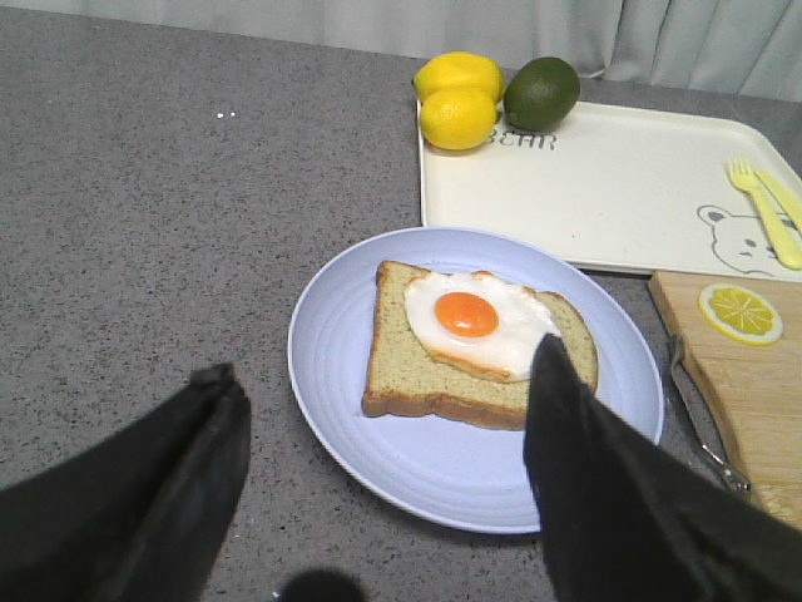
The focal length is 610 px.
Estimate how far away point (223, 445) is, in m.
0.096
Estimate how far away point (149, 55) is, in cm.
64.9
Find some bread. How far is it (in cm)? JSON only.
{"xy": [407, 383], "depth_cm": 35.2}
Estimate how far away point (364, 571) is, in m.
0.299
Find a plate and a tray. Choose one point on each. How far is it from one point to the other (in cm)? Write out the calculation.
Plate: at (453, 473), depth ~ 33.8 cm
Tray: at (622, 191), depth ~ 57.2 cm
Offset in the image plane ~ 25.6 cm
Depth offset = 57.2 - 33.8 = 23.4 cm
Distance = sqrt(offset in the image plane**2 + depth offset**2) = sqrt(25.6**2 + 23.4**2) = 34.7 cm
